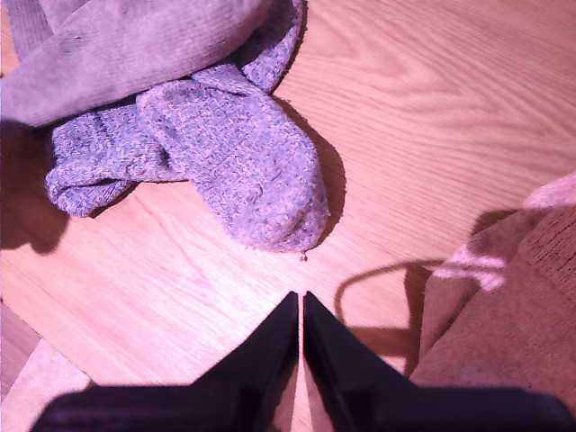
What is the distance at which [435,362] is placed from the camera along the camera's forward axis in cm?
21.7

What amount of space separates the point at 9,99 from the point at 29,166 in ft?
0.178

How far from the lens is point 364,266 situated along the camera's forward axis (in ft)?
0.829

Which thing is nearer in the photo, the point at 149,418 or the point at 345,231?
the point at 149,418

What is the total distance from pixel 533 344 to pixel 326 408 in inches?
6.43

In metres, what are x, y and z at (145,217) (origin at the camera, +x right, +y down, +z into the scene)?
(-0.104, -0.001, 0.286)

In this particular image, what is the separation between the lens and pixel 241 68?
284 mm

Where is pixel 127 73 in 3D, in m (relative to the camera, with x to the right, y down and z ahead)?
(-0.110, -0.096, 0.270)

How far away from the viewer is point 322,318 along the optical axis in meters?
0.109

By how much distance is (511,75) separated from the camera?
253 mm

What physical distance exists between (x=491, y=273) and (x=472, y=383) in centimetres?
5.9

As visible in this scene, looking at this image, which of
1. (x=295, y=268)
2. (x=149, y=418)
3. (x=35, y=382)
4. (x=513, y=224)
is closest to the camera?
(x=149, y=418)

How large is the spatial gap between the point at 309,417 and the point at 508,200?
0.576 ft

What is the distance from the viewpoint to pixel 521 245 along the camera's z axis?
0.209 meters

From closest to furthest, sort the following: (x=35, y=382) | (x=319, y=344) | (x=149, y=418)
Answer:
1. (x=149, y=418)
2. (x=319, y=344)
3. (x=35, y=382)

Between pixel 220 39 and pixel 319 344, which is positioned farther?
pixel 220 39

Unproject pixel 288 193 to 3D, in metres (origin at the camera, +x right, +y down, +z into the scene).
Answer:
(-0.003, -0.013, 0.225)

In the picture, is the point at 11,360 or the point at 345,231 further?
the point at 11,360

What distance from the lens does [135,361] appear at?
0.272 metres

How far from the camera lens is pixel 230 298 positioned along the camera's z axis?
10.46 inches

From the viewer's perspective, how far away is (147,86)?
27.0 cm

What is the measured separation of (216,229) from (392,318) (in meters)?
0.127
